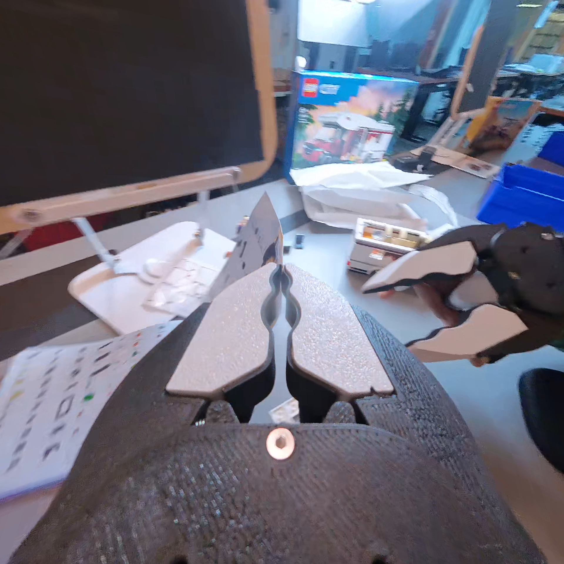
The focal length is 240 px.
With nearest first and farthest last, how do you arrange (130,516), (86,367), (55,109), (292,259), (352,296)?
(130,516)
(55,109)
(86,367)
(352,296)
(292,259)

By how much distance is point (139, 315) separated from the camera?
1.045ft

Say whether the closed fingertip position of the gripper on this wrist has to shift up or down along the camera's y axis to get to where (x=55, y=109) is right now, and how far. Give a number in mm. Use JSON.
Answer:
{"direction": "up", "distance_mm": 130}

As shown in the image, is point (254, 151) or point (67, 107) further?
point (254, 151)

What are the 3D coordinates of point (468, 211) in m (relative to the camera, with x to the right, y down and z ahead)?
(0.524, -0.197, 0.666)

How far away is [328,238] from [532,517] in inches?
16.64

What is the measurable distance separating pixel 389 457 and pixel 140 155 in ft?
0.968

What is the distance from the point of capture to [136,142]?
22.8 cm

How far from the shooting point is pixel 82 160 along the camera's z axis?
0.695 ft

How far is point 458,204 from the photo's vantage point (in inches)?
27.26

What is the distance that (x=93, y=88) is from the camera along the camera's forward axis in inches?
7.81

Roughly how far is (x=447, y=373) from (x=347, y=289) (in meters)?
0.170

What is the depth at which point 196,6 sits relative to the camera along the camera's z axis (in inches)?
8.50

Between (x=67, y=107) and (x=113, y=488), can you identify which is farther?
(x=67, y=107)

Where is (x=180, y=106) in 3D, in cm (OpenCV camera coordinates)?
(-10.2, -17.6, 23.8)

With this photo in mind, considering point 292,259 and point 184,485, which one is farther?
point 292,259

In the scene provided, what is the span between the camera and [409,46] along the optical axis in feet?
10.969

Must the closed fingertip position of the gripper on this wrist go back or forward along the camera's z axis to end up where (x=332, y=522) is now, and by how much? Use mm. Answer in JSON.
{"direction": "back", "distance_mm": 104}

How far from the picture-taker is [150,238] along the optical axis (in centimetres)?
42.6

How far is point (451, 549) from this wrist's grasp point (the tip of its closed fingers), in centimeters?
12.2

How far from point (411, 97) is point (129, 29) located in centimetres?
56.7

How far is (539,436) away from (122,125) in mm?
521

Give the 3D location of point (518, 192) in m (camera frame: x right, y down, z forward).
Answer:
(0.555, -0.210, 0.556)

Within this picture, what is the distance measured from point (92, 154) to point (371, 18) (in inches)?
25.99

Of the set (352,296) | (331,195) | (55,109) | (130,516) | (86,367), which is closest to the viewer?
(130,516)

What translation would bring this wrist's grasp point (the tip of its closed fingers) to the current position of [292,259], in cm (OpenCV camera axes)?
(1.9, -3.1, 28.2)

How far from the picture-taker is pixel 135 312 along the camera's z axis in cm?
32.0
